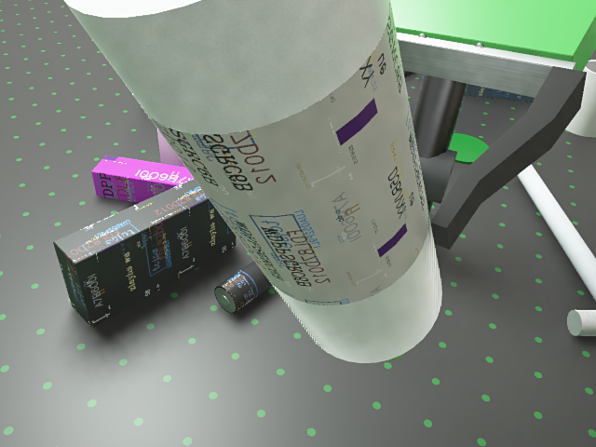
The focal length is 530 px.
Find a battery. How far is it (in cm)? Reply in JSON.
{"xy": [241, 288], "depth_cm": 53.9}
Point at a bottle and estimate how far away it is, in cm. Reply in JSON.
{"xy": [294, 150], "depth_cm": 15.8}
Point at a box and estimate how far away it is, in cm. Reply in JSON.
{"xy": [141, 250], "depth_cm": 52.1}
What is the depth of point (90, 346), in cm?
50.8
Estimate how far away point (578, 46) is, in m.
0.263
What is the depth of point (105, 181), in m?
0.672
